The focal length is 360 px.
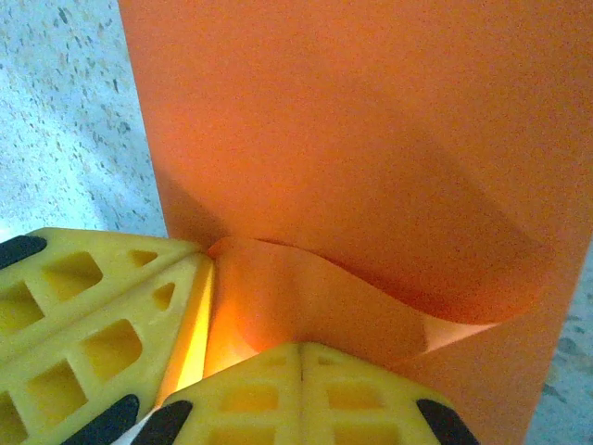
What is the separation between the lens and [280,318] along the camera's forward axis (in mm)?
91

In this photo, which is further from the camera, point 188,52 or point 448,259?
point 188,52

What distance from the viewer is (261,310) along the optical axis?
0.094 m

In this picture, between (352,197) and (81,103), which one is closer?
(352,197)

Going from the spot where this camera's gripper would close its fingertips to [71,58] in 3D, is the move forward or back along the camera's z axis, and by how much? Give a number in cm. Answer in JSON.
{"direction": "forward", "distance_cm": 2.2}

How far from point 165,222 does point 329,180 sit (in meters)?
0.062

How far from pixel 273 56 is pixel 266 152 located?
0.063 feet

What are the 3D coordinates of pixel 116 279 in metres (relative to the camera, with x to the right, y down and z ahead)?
(-0.042, 0.012, 0.082)

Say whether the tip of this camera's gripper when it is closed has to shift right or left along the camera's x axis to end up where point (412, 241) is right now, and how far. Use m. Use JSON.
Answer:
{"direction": "right", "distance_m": 0.019}

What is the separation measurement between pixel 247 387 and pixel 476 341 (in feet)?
0.143

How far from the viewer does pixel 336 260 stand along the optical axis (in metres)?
0.076

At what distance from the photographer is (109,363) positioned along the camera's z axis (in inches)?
2.96

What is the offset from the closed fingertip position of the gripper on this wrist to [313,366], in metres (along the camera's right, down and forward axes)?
(0.002, -0.005, -0.017)

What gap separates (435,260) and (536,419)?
0.032 m

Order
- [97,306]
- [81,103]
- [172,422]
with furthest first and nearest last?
[81,103] → [97,306] → [172,422]

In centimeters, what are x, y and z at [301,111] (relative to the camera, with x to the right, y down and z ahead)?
(0.1, -2.2, 7.0)

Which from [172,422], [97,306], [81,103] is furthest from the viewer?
[81,103]

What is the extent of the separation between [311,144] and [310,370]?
0.046 meters

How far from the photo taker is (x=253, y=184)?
0.083 m

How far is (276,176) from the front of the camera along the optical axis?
0.258 feet

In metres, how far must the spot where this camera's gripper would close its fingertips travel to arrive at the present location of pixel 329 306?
0.022

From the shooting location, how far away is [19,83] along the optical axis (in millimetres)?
146

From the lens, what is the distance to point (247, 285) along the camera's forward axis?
0.095m

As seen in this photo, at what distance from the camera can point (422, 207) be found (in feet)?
0.202

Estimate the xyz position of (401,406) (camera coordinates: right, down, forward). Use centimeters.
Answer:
(1.8, 3.1, 6.1)

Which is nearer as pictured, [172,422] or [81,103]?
[172,422]

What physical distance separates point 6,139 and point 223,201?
6.20 inches
